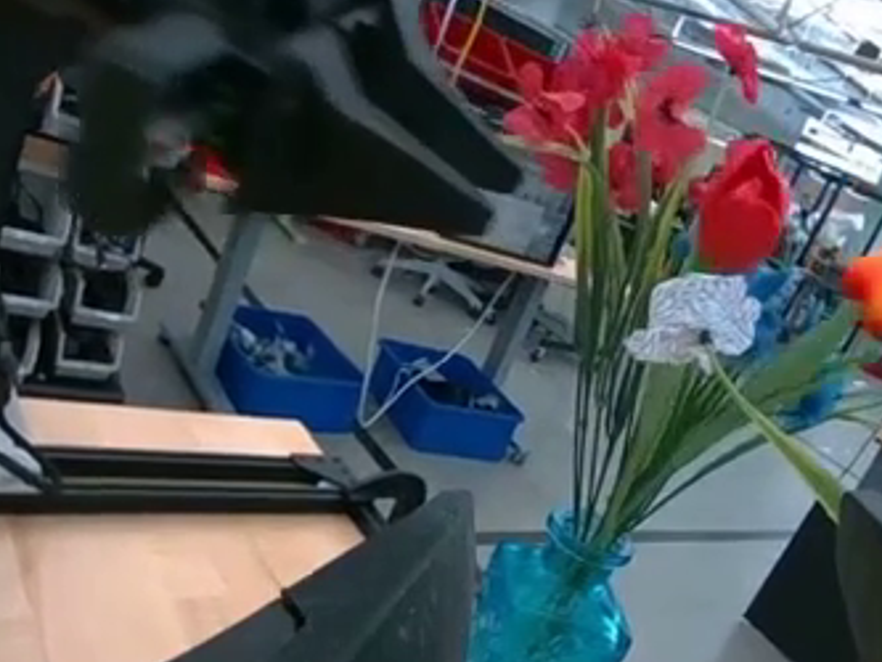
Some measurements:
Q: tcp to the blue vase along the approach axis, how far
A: Roughly 9.9 in.
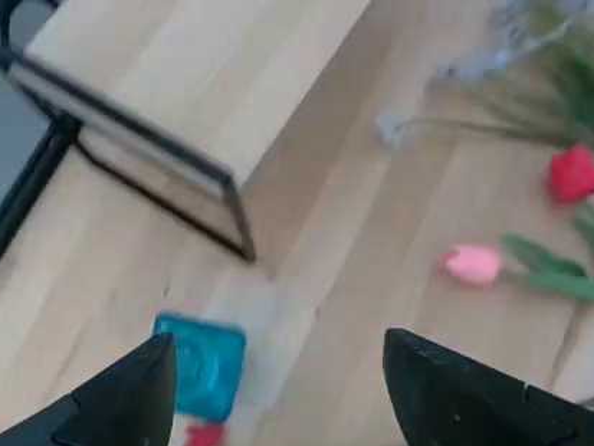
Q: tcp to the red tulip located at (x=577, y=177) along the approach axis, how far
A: Roughly 11.4 in.
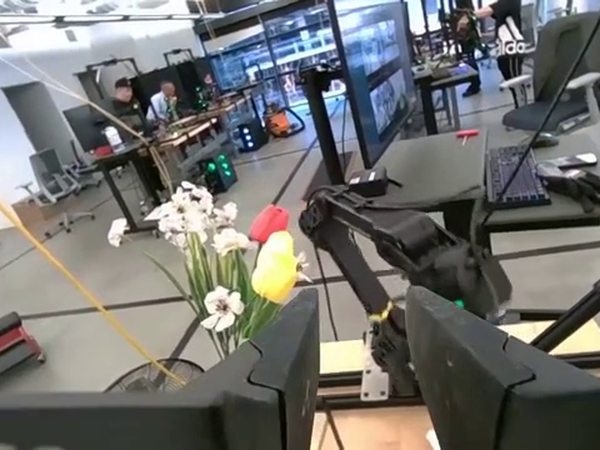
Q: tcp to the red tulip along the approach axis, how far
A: Roughly 12.1 in.
